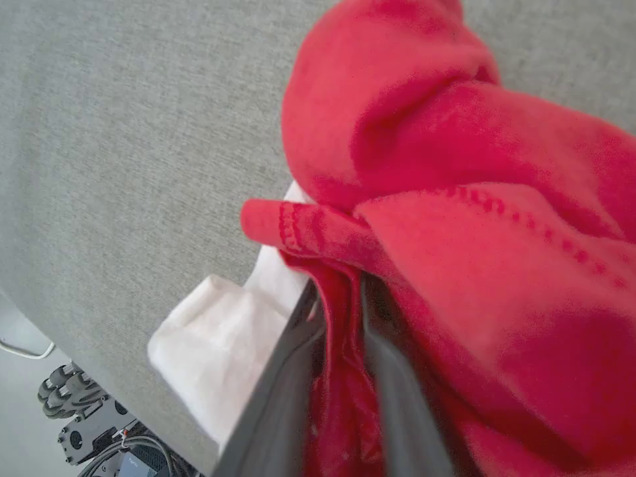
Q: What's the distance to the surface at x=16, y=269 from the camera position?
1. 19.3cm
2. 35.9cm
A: 1.
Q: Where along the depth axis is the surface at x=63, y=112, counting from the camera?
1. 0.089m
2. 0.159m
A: 2.
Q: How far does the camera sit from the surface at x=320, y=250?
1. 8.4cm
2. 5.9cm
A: 1.
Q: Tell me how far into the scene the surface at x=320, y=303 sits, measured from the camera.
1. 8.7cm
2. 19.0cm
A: 1.
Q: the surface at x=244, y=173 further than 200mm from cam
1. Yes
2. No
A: 2.
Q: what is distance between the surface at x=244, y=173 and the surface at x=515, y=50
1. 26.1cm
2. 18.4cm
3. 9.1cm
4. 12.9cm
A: 3.
